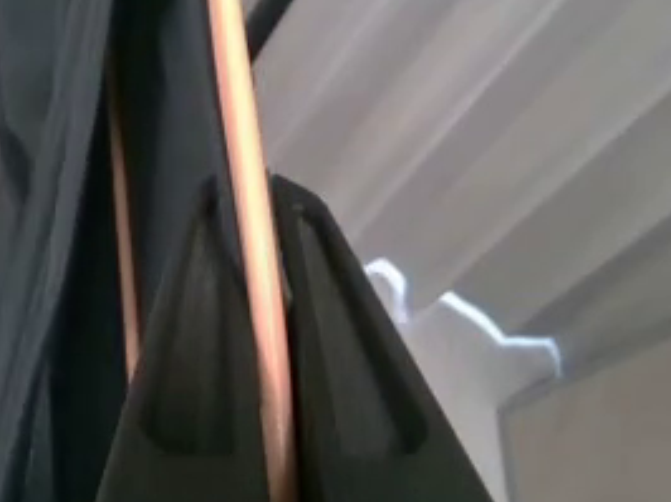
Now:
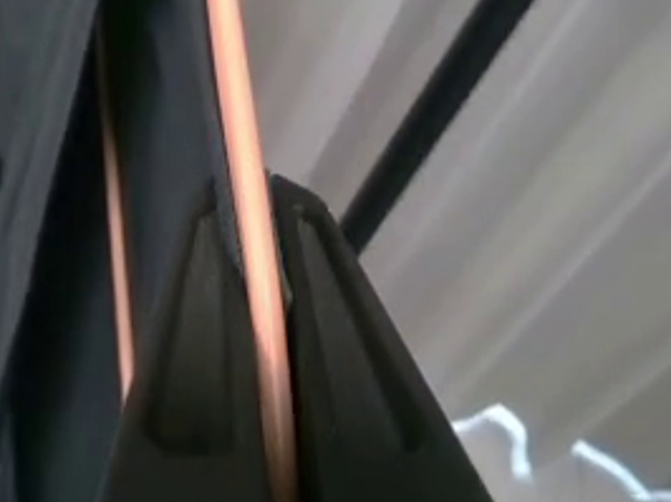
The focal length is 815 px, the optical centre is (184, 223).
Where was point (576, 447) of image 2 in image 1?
[444, 298]
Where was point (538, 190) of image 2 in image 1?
[429, 47]
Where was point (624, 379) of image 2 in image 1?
[491, 230]
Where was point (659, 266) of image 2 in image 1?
[527, 122]
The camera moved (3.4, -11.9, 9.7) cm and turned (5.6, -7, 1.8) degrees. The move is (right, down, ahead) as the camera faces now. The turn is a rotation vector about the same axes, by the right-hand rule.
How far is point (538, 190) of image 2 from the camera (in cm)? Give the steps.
Same point in image 1: (429, 47)
Lens distortion: small
With the camera's turn undone = (429, 47) rotated by (-5.6, 7, -1.8) degrees = (532, 114)
Disparity in y = 114 - 190 = -76 px
Pixels from centre = 114 - 223 = -109 px
Depth = (focal length × move down - pixels from centre × move ahead) / disparity = (815 × (-11.9) - (-109) × 9.7) / (-76) = (-9698.5 - (-1057.3)) / (-76) = -8641.2 / (-76) = 113.7 cm
